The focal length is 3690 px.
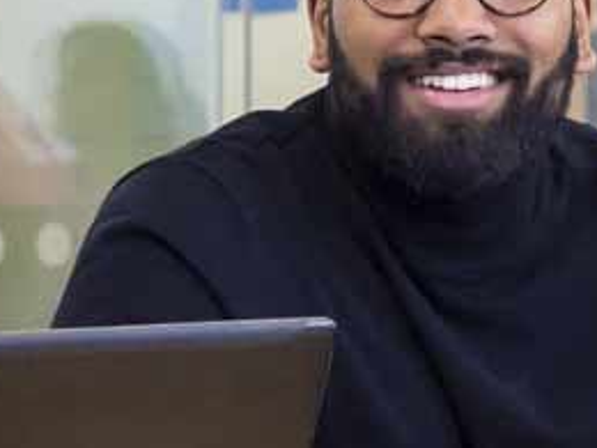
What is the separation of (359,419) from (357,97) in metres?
0.28

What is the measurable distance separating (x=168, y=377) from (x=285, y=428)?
0.11 metres

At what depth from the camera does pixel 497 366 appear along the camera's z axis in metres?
2.85

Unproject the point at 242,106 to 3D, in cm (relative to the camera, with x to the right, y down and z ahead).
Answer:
(-8, -16, 494)

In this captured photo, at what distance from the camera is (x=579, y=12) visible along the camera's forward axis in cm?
302

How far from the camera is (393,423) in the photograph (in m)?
2.77

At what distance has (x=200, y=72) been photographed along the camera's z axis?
488cm

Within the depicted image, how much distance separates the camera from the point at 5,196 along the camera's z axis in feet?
15.2

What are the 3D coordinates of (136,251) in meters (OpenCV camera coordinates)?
(-0.12, 0.02, 2.79)

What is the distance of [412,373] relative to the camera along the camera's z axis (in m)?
2.82

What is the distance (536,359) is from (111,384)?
88 cm

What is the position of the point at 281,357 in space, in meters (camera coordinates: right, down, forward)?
(-0.01, 0.08, 2.13)

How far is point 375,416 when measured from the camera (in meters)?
2.77

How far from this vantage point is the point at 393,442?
2770mm

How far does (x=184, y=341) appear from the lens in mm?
2068
